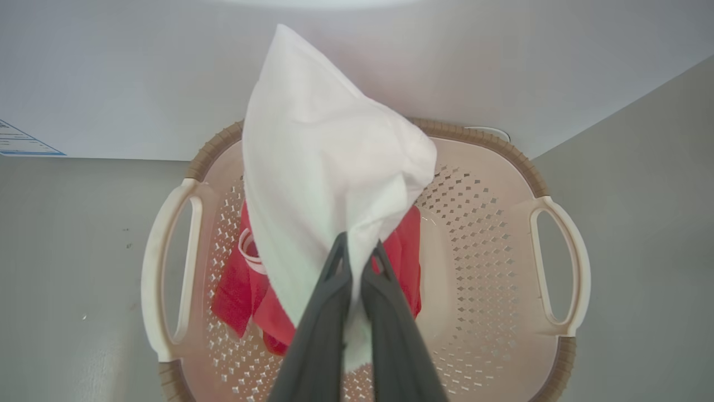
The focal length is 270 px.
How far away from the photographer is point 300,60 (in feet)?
0.49

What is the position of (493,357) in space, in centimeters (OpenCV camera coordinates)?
(12.5, 13.3, 24.2)

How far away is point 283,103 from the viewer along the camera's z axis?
14.9cm

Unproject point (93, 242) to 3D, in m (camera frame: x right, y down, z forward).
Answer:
(-0.296, 0.034, 0.291)

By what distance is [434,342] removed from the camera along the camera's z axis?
299 millimetres

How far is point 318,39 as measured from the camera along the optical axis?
0.17m

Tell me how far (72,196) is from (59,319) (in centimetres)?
13.5

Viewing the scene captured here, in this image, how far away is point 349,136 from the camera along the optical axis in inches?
5.61

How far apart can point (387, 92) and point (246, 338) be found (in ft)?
0.80

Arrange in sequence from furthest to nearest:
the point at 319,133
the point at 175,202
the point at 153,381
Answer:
1. the point at 153,381
2. the point at 175,202
3. the point at 319,133

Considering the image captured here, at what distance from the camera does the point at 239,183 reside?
24.0 centimetres

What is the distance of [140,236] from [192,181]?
174 millimetres

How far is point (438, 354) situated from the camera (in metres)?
0.28

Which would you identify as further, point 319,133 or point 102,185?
point 102,185

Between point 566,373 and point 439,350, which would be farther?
point 439,350

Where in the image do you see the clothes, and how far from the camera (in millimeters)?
(329,140), 140 millimeters

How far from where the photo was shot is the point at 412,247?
0.28 meters

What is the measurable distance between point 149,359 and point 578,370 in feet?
1.90
